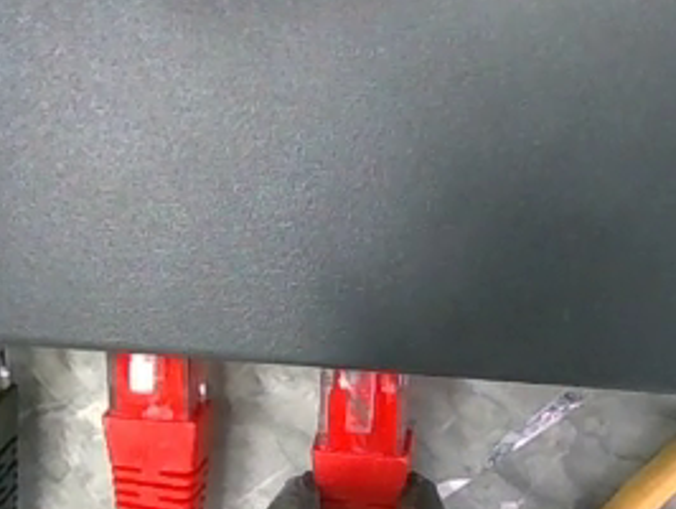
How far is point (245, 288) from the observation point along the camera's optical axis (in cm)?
11.9

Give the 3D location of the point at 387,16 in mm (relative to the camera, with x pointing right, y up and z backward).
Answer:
(5, 25, -111)

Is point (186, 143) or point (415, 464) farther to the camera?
point (415, 464)

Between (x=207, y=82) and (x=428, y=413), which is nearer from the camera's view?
(x=207, y=82)

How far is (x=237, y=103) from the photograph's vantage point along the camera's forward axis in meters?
0.115

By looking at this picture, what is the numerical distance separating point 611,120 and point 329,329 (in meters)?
0.040

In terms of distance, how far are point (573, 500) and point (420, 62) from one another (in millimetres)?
72

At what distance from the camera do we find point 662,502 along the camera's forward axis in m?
0.139

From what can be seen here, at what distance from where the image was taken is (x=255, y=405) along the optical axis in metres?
0.150

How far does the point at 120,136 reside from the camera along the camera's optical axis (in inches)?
4.65

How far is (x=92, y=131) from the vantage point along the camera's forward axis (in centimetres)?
11.8

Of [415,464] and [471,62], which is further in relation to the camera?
[415,464]

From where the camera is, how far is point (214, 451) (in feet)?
0.499

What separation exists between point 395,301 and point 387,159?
0.016 m

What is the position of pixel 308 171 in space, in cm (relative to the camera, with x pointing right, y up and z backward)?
(-0.3, 0.9, -11.5)

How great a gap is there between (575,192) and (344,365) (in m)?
0.034

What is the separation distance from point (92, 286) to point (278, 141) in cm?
2.9

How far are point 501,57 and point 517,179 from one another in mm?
13

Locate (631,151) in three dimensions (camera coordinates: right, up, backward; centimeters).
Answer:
(3.2, 1.1, -10.9)

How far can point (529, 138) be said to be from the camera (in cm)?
11.1

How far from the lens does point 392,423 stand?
130mm
